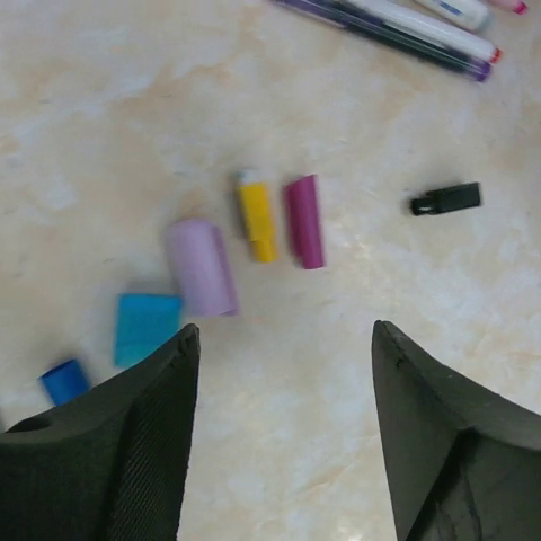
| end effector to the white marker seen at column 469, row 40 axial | 15.4 cm |
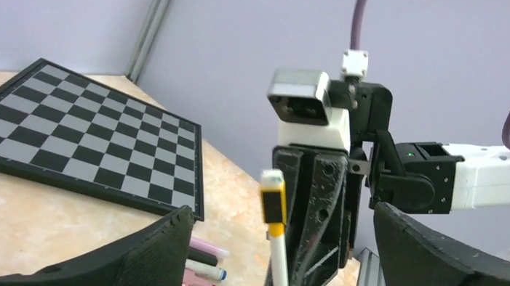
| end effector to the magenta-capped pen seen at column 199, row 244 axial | 12.1 cm |
